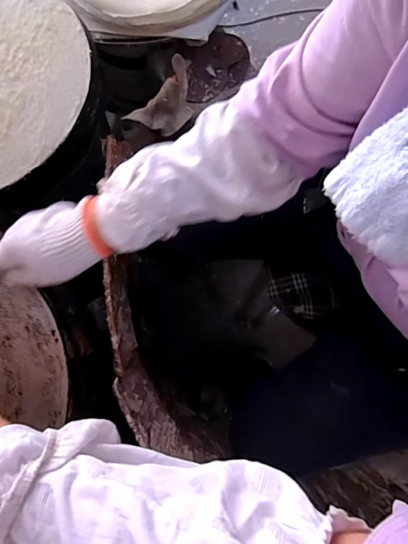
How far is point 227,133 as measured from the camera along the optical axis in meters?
0.33

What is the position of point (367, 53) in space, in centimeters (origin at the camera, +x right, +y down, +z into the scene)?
(9.5, -13.2, 22.0)

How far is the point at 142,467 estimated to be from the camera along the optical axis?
28.7cm

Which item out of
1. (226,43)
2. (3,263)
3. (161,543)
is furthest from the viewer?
(226,43)

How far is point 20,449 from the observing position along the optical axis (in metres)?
0.25

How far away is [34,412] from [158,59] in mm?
715

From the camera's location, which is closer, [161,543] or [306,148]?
[161,543]

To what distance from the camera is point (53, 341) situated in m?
0.43

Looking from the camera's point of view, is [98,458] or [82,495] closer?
[82,495]

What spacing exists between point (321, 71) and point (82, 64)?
14.85 inches

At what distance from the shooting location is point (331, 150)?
12.58 inches

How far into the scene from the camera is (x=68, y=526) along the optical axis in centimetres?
23.6

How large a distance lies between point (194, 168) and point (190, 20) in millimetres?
491

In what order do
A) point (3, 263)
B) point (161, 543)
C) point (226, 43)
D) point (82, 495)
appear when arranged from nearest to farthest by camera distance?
1. point (161, 543)
2. point (82, 495)
3. point (3, 263)
4. point (226, 43)

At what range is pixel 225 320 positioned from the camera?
106.4 centimetres

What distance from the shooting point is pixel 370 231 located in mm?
242

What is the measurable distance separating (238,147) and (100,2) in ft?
1.74

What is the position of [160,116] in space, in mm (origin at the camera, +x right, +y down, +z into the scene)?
(-91, -316, 704)

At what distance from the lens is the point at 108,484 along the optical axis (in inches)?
9.72

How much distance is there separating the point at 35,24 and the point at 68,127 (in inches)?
6.94

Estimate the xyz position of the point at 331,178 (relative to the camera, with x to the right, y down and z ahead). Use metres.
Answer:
(0.086, -0.068, 0.265)

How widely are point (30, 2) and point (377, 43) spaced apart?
1.731ft

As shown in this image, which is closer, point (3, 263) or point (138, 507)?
point (138, 507)
